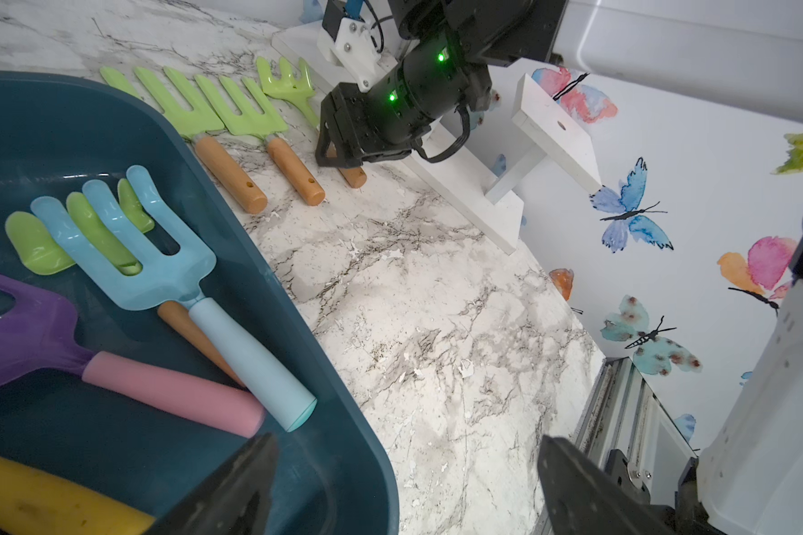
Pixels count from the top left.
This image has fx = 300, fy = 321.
The gripper's vertical error to the dark teal storage box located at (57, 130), expressed in its own frame, is 3 in up.
Only counting the approach direction, the pink handle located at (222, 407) is forward of the fingertip plane by 3 in.
Measured sideways from the fingers, the position of the pink handle is 5 in left.
The dark teal storage box lies ahead of the gripper tips, along the gripper axis, by 6 in.
